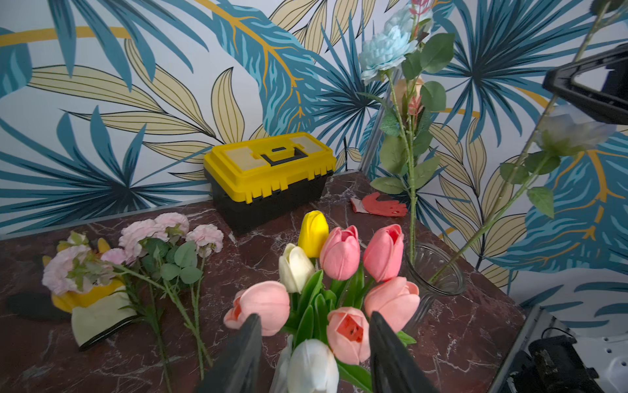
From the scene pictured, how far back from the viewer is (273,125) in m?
0.702

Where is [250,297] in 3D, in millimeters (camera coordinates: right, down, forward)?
(-44, 65, 151)

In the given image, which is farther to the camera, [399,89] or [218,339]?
[218,339]

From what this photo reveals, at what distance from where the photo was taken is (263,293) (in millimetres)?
156

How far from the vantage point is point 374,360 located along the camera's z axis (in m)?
0.084

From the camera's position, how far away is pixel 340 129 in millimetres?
883

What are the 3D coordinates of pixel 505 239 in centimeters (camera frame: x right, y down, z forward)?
(59.8, 12.8, 68.3)

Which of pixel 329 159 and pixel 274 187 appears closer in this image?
pixel 274 187

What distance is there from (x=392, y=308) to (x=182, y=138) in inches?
23.89

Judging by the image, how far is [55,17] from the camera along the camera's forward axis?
360mm

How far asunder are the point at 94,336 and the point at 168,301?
10.6cm

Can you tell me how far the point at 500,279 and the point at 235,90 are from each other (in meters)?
0.972

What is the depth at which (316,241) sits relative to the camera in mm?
218

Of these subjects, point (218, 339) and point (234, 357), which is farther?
point (218, 339)

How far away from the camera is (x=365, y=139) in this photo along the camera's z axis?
1.003 meters

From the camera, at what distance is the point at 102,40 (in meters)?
0.402

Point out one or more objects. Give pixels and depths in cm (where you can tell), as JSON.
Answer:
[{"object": "red glove", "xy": [380, 204], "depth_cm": 84.3}, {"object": "yellow glove", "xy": [93, 309], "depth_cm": 37.8}, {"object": "clear glass vase", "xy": [438, 272]}]

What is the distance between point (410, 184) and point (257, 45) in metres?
0.495
